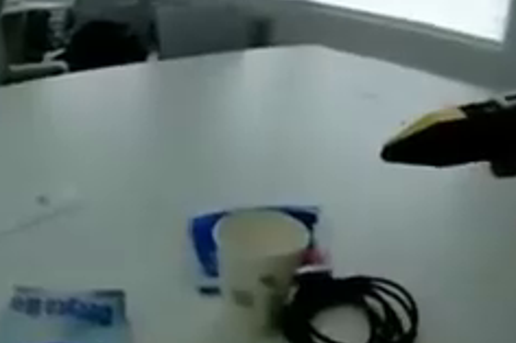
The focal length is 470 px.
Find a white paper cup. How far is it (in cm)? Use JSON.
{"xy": [259, 241], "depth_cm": 35.7}
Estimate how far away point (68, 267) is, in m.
0.378
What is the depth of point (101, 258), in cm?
40.0
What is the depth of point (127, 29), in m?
2.233
